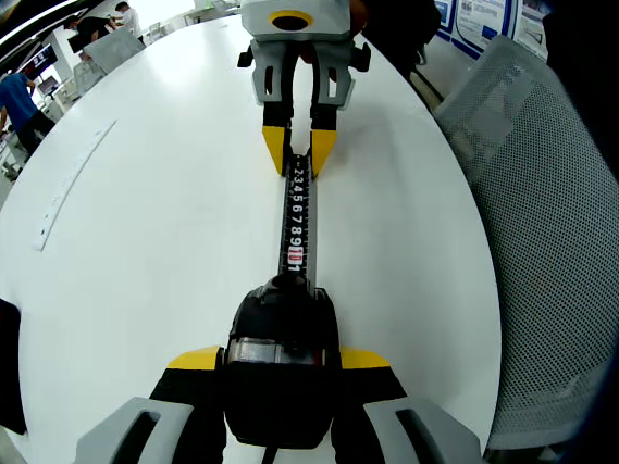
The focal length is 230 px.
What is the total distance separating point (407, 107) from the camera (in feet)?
0.964

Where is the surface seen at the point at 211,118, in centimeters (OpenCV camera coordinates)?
(-13.2, -15.8, 27.3)

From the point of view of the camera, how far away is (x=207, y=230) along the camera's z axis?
188mm

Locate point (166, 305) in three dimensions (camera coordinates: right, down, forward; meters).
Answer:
(-0.114, 0.060, 0.155)

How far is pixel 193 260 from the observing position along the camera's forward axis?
175 mm

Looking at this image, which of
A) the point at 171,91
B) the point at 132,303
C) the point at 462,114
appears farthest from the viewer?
the point at 171,91

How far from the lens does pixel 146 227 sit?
0.190 meters

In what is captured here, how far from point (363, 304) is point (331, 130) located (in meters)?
0.141

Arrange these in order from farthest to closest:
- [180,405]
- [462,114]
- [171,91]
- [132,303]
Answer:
[171,91] > [462,114] > [132,303] > [180,405]

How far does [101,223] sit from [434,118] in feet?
1.615

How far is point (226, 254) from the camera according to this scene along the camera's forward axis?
178 millimetres

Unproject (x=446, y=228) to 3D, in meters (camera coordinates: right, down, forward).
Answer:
(0.130, -0.004, 0.192)

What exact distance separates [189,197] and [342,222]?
0.486ft

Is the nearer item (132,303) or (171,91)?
(132,303)

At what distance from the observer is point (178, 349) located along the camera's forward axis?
0.139 m

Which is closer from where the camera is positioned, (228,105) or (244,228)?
(244,228)

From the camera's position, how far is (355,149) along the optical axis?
0.780 ft

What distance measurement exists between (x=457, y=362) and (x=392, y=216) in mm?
139

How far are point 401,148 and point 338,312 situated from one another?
0.645 feet

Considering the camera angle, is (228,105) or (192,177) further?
(228,105)

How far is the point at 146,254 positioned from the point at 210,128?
18.1cm

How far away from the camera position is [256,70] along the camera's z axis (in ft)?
0.535

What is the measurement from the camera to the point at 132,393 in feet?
0.371
